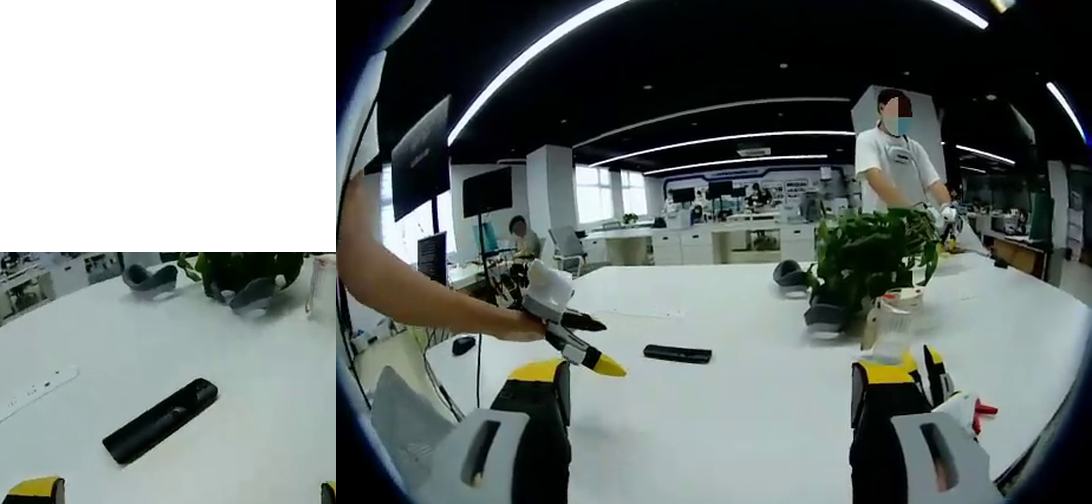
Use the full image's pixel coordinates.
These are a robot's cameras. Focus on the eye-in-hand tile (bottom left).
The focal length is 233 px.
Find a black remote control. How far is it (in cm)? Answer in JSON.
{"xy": [161, 419], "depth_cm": 25.3}
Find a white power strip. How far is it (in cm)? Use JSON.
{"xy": [12, 407], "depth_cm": 29.4}
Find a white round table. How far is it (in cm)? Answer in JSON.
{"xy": [271, 448], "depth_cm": 22.5}
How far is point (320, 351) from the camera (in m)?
0.359
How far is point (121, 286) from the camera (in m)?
0.787
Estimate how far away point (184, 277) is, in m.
0.794
